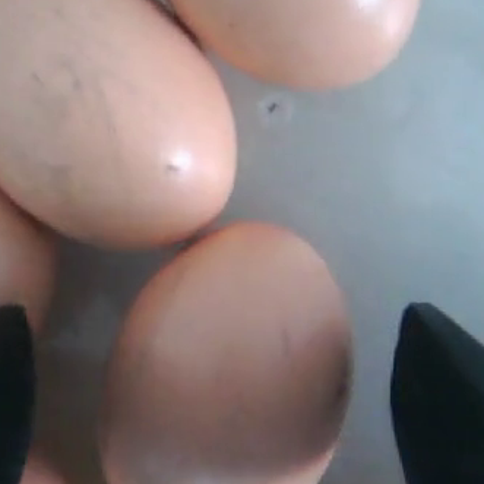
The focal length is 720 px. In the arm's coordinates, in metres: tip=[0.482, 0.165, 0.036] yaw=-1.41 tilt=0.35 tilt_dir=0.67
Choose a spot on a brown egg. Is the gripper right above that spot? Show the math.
Brown egg: at (227, 385)
Where the gripper would land: (214, 356)
Offset right in the image ~ 0.004 m
Offset up in the image ~ -0.001 m
Image right, in the arm's axes = (cos(yaw), sin(yaw)) = (cos(-1.41), sin(-1.41)) = (0.160, -0.987)
Image up, in the arm's axes = (-sin(yaw), cos(yaw)) = (0.987, 0.160)
Move = offset right * image right + offset up * image up = 0.004 * (0.160, -0.987) + (-0.001) * (0.987, 0.160) = (0.000, -0.004) m
Target = tip + move = (0.482, 0.165) + (0.000, -0.004) = (0.482, 0.161) m
Distance to move = sqrt(0.000**2 + (-0.004)**2) = 0.004 m
Lined up (within 0.02 m)? 0.004 < 0.02, so yes
